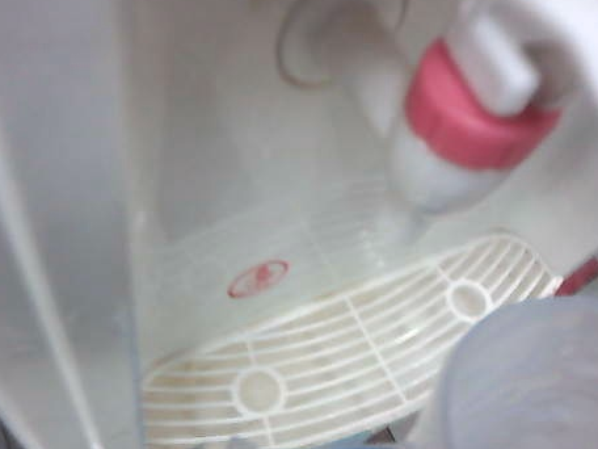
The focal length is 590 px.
what is distance of point x=15, y=76 to the camera
A rough figure will do.

approximately 0.06 metres

How far does the camera sit from the white slotted drip grille at x=324, y=359? A rough figure will do.

approximately 0.28 metres

How far from the camera would you say point x=572, y=9 is? A rough figure will do.

approximately 0.08 metres

Is point x=535, y=91 out past 0.04 metres from the camera?

yes

So how far away from us is point x=369, y=255 in this picture? A rough figure will do.

approximately 0.27 metres

From the camera's point of view, which is nearer: point x=49, y=323 or point x=15, y=137?

point x=15, y=137

Find out if point x=78, y=327 is farther than 0.05 metres from the camera

yes

